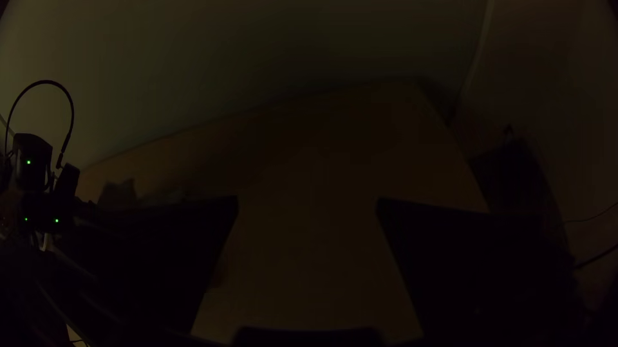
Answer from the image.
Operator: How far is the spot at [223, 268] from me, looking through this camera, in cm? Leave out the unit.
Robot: 29.5
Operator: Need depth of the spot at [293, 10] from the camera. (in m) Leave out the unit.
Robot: 0.347
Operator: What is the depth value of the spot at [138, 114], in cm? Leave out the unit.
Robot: 44.6
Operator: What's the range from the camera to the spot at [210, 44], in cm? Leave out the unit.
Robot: 36.4
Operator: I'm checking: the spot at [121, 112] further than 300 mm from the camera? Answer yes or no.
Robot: yes
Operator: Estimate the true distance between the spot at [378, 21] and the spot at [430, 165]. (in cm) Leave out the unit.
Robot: 30.1
